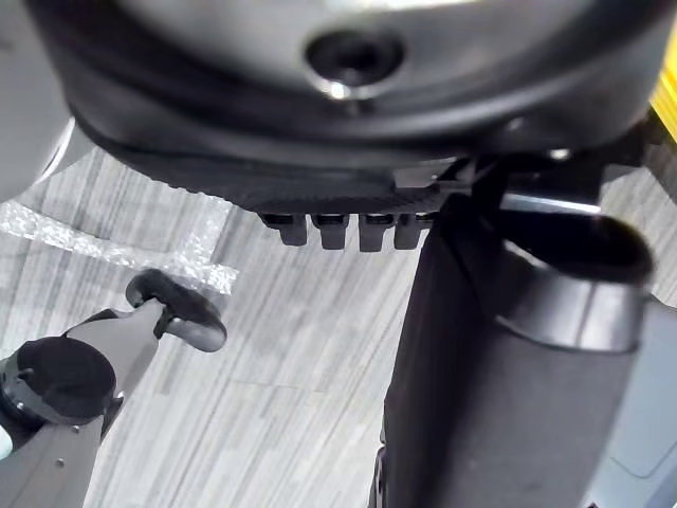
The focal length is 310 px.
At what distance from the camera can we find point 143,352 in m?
0.409

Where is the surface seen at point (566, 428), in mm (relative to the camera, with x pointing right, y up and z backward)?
(32, -24, -47)

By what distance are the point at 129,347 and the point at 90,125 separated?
0.430 m

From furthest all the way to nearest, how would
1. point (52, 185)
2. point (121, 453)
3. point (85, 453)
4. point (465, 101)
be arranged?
point (121, 453), point (52, 185), point (85, 453), point (465, 101)

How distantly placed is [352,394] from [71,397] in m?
0.735

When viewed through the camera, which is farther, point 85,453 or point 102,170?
point 102,170

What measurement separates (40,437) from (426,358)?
0.366 m

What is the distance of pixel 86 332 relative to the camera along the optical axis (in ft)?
1.202

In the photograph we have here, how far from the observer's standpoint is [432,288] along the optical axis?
0.203ft

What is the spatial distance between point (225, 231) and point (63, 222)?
9.95 inches

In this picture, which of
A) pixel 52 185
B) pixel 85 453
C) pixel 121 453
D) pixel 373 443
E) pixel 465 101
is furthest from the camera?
pixel 373 443

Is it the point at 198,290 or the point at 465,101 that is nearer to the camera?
the point at 465,101

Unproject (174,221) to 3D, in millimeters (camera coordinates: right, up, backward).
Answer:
(-324, 89, -574)

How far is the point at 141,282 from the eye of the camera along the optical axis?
1.791ft

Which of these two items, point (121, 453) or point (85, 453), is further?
point (121, 453)

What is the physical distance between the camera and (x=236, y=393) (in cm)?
75.9

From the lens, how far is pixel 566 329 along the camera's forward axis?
4.1 centimetres

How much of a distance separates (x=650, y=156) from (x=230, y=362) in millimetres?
1189

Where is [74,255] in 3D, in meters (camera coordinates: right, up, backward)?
(-0.481, 0.026, -0.544)

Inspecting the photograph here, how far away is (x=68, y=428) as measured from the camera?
283mm

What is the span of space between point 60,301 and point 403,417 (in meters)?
0.733

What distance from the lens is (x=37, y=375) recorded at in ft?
0.919

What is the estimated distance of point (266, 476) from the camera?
3.150 ft
